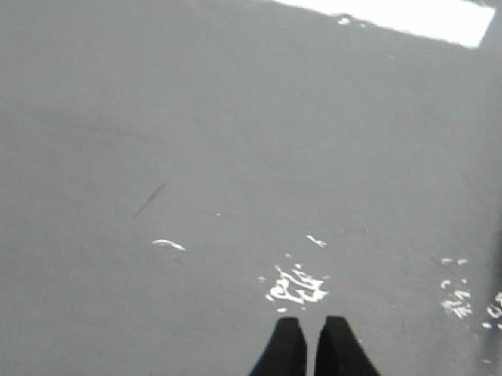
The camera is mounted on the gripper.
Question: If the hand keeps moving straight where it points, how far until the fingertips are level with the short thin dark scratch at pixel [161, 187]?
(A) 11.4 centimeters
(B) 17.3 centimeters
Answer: A

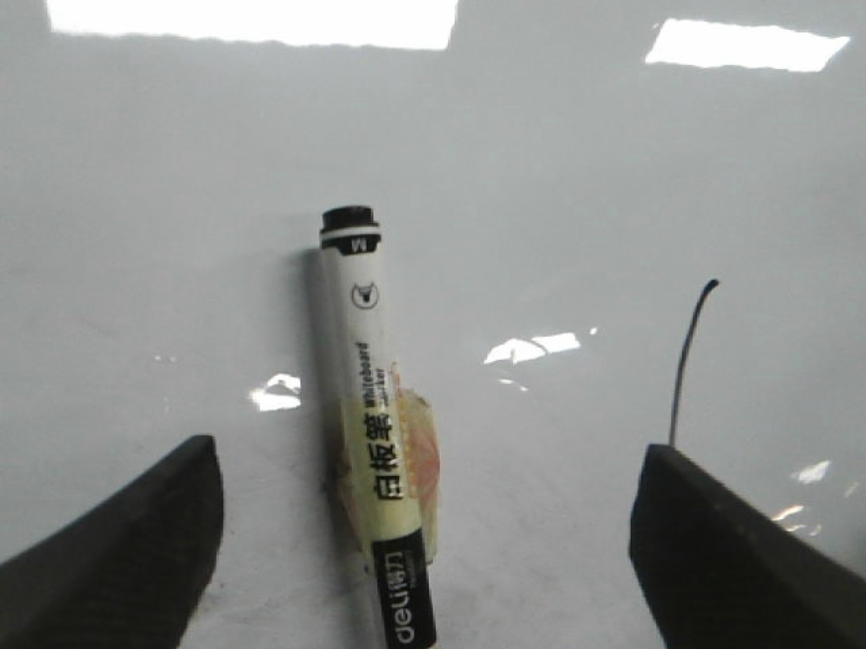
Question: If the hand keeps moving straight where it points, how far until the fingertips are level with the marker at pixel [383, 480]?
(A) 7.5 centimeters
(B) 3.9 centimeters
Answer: B

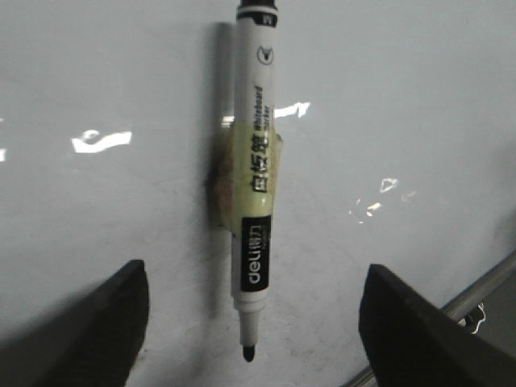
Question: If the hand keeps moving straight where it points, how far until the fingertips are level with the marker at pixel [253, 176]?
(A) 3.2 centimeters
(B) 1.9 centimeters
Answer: A

